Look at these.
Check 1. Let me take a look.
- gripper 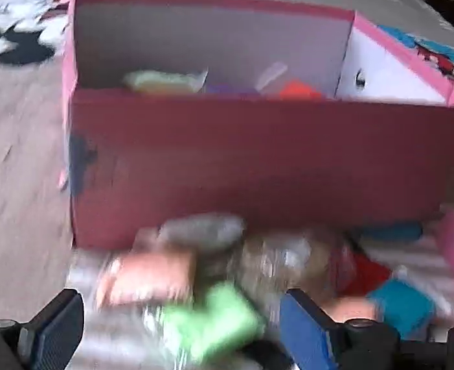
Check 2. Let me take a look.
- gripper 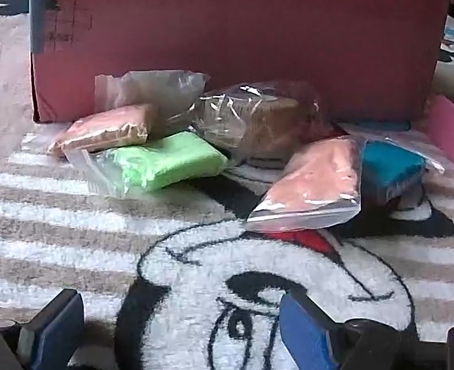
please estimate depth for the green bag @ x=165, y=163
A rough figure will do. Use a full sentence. The green bag @ x=165, y=163 appears at a camera distance of 22 centimeters.
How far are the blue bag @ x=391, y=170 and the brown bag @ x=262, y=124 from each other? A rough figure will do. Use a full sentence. The straight-line distance between the blue bag @ x=391, y=170 and the brown bag @ x=262, y=124 is 7 centimeters.
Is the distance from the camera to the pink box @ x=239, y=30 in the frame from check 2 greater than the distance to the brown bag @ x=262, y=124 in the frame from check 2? yep
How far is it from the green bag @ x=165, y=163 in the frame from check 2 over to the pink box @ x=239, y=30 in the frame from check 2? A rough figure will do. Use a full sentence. Taking depth into account, the green bag @ x=165, y=163 in the frame from check 2 and the pink box @ x=239, y=30 in the frame from check 2 are 10 centimeters apart.
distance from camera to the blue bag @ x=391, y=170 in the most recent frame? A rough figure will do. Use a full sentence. The blue bag @ x=391, y=170 in the most recent frame appears at a camera distance of 23 centimeters.
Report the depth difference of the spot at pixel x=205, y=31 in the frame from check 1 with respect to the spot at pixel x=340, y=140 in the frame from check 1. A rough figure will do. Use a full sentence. The spot at pixel x=205, y=31 in the frame from check 1 is farther from the camera than the spot at pixel x=340, y=140 in the frame from check 1 by 14 centimeters.
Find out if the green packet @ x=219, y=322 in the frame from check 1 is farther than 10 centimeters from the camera yep
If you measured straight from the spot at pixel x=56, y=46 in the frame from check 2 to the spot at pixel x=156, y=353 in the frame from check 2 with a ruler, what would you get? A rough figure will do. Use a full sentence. The 3D distance between the spot at pixel x=56, y=46 in the frame from check 2 and the spot at pixel x=156, y=353 in the frame from check 2 comes to 18 centimeters.
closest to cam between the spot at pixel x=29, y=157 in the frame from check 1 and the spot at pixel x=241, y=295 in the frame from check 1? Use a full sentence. Comparing the spot at pixel x=29, y=157 in the frame from check 1 and the spot at pixel x=241, y=295 in the frame from check 1, the smaller distance from the camera belongs to the spot at pixel x=241, y=295 in the frame from check 1.
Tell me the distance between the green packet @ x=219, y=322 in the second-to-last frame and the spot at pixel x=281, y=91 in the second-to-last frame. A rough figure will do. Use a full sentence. From the green packet @ x=219, y=322 in the second-to-last frame to the spot at pixel x=281, y=91 in the second-to-last frame it is 22 centimeters.
